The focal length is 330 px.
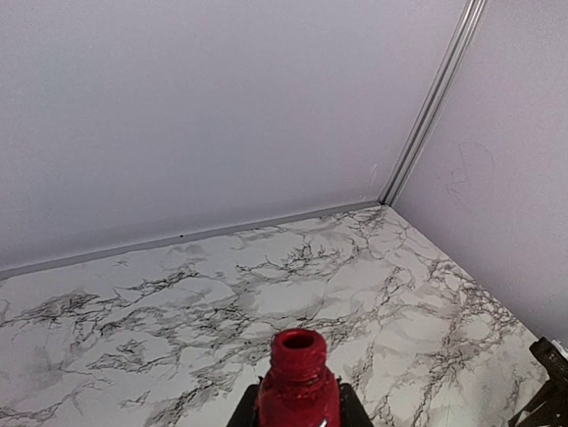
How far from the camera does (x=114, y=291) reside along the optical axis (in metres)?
0.377

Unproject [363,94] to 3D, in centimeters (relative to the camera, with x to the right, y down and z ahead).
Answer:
(14.6, -22.1, 57.8)

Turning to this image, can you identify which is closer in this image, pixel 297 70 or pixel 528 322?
pixel 297 70

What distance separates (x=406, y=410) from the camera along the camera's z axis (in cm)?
33.9

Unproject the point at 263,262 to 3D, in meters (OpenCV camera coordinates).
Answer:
(-0.032, 0.075, 0.506)

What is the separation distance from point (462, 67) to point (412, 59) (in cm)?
15.7

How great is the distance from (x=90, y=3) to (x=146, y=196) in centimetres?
27.1

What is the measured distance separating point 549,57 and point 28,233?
3.131ft

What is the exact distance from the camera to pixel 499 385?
0.395m

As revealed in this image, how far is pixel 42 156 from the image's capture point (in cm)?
32.2

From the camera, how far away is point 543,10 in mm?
453

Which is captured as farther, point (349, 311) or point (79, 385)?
point (349, 311)

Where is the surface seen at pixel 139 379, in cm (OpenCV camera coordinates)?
(-15.3, 17.1, 29.5)

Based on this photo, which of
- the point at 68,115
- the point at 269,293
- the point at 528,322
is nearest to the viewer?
the point at 68,115

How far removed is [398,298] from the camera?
0.515 meters

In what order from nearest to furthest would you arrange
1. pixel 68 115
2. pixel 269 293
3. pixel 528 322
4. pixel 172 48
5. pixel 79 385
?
pixel 79 385 → pixel 68 115 → pixel 172 48 → pixel 269 293 → pixel 528 322

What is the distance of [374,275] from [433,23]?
0.521 metres

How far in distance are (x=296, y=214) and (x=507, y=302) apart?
52.4cm

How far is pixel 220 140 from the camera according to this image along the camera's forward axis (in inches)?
18.45

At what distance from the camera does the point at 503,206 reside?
2.009 feet

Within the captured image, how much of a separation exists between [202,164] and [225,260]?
14.6 cm

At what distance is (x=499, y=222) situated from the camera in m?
0.624

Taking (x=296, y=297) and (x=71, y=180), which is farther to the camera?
(x=296, y=297)
